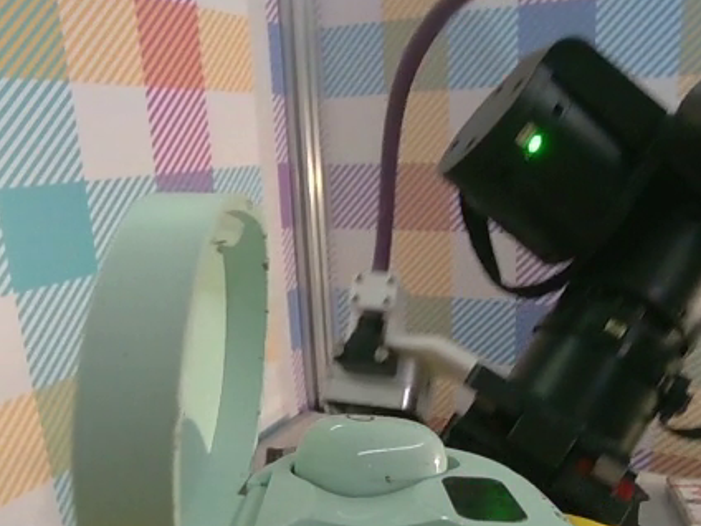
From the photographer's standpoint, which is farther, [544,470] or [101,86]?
[101,86]

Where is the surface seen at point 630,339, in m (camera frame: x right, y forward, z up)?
(0.103, 0.229, -0.028)

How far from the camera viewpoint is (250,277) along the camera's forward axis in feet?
0.297

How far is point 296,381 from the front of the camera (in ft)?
3.116

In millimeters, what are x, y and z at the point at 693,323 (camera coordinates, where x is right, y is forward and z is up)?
(130, 234, -23)

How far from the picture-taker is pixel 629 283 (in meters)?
0.236

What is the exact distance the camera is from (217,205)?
66 millimetres

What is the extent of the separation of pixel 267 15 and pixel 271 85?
3.31 inches

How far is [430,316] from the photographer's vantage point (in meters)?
0.883

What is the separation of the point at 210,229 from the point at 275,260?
839mm

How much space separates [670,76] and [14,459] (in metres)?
0.748

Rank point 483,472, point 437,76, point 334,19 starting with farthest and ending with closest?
point 334,19 → point 437,76 → point 483,472

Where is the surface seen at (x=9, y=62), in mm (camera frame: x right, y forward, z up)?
(-280, 568, 164)

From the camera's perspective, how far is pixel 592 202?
0.230 metres

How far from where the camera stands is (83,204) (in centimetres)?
63.2

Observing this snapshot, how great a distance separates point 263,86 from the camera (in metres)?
0.861

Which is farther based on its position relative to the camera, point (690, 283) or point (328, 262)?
point (328, 262)

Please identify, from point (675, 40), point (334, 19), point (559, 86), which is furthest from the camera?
point (334, 19)

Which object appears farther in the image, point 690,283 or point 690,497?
point 690,497

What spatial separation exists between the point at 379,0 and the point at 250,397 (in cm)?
81.9

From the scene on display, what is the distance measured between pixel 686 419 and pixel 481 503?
781mm

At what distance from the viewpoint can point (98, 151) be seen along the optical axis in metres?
0.646
